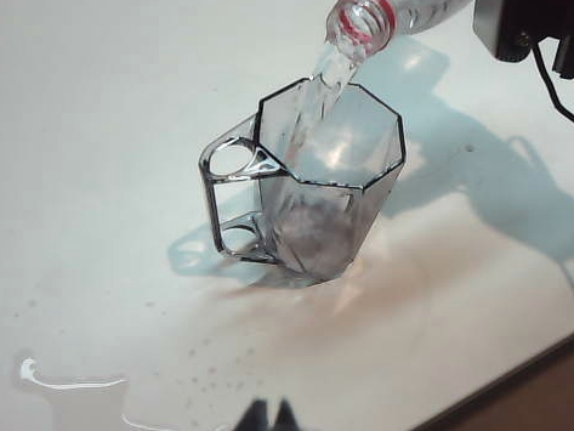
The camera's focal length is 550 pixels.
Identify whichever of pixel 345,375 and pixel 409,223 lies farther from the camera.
Pixel 409,223.

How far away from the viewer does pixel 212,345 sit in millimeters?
313 mm.

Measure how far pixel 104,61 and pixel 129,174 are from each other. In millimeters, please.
121 mm.

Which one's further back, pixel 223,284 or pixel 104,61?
Pixel 104,61.

